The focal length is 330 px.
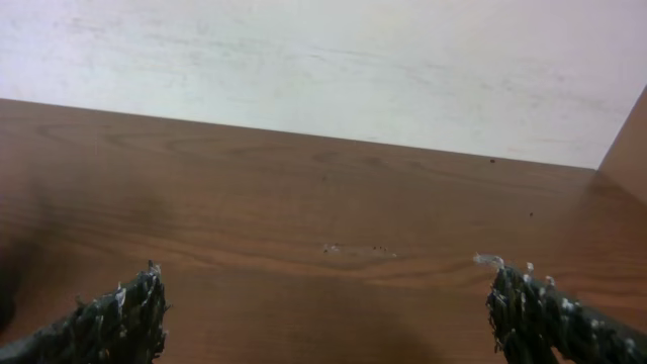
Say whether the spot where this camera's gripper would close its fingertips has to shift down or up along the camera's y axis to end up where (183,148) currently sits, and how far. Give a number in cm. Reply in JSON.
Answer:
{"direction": "up", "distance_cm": 8.5}

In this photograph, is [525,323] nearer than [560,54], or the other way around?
[525,323]

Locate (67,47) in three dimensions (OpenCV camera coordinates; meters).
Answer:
(-0.416, -0.219, 0.533)

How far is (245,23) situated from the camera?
513 millimetres

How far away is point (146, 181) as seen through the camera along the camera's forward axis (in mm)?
419

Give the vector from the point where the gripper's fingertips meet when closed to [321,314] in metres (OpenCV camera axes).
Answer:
(0.001, 0.081, 0.187)

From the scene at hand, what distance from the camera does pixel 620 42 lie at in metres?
0.527

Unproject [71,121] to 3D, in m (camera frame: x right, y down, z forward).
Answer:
(-0.410, -0.097, 0.534)

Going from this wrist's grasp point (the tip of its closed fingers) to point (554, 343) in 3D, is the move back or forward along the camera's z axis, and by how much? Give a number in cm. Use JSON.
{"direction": "back", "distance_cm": 2.8}

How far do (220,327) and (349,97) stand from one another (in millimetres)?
426

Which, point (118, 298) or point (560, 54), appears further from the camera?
point (560, 54)

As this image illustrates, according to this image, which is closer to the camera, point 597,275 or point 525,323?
point 525,323

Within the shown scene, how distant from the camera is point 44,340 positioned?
61 millimetres

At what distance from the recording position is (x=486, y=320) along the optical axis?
29.9cm

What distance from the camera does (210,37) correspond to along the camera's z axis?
0.523 metres

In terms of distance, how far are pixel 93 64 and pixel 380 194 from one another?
0.520 metres

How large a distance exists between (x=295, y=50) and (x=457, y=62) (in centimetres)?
26.8

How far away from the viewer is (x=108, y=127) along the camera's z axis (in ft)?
1.748

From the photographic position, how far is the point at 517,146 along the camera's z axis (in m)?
0.616

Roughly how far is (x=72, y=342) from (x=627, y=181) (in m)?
0.801

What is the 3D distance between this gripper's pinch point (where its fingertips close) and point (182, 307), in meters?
0.221

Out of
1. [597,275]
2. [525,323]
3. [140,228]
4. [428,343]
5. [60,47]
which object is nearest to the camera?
[525,323]

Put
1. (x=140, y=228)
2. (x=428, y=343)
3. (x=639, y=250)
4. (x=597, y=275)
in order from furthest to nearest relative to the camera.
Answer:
1. (x=639, y=250)
2. (x=597, y=275)
3. (x=140, y=228)
4. (x=428, y=343)

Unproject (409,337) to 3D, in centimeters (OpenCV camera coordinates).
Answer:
(7.5, 13.1, 27.3)

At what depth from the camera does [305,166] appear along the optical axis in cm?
50.7

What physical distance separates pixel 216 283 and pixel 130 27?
1.488ft

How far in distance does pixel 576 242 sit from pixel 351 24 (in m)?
0.444
